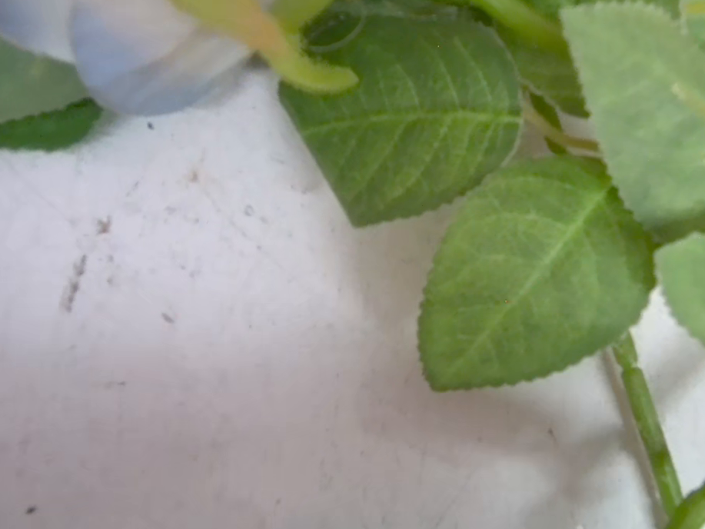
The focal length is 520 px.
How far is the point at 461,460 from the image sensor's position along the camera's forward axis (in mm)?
108

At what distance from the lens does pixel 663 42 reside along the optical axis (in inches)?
2.83

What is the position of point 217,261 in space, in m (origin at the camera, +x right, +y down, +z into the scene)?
(-0.025, 0.000, 0.114)

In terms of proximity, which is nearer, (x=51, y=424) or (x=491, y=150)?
(x=491, y=150)

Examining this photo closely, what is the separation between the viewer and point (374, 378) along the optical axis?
0.364 feet

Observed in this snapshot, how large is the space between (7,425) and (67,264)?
28 millimetres

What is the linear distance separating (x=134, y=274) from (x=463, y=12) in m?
0.077

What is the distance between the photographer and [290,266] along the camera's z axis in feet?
0.376

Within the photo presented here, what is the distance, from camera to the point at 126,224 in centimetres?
11.4

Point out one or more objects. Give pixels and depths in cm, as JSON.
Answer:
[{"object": "white-blue rose", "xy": [127, 27], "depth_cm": 8.3}]

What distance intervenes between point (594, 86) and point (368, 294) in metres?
0.062

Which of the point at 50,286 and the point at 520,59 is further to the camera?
the point at 50,286

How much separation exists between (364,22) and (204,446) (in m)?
0.080

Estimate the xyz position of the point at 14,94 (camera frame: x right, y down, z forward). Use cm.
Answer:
(-5.4, -2.7, 10.6)

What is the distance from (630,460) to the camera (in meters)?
0.110

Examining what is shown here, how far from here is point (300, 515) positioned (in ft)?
0.345

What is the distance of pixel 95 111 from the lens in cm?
10.9
